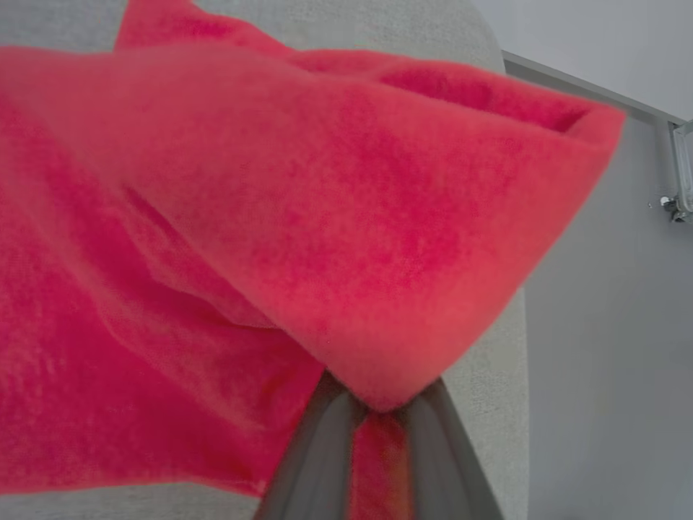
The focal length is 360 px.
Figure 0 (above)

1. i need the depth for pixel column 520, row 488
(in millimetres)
I'd say 250 mm.
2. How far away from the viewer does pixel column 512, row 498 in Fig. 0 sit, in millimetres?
I'd say 248 mm.
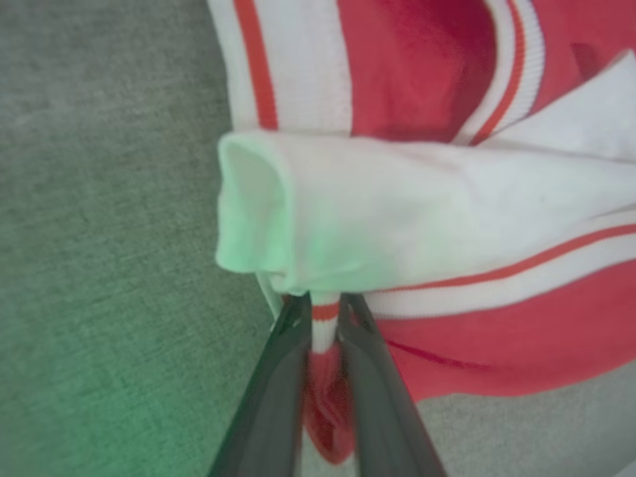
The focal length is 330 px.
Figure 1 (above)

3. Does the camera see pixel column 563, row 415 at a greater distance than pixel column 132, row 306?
Yes.
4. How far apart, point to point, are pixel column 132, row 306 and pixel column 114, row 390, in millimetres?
24 mm or so.
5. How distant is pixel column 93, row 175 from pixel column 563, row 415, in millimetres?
It comes to 207 mm.
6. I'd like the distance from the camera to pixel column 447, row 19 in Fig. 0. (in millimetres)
Pixel column 447, row 19 in Fig. 0 sits about 309 mm away.
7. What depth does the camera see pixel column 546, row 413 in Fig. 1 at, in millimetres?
Roughly 144 mm.
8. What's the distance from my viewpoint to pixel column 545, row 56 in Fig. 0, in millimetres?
The depth is 664 mm.
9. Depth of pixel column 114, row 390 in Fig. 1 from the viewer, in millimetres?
It's roughly 86 mm from the lens.
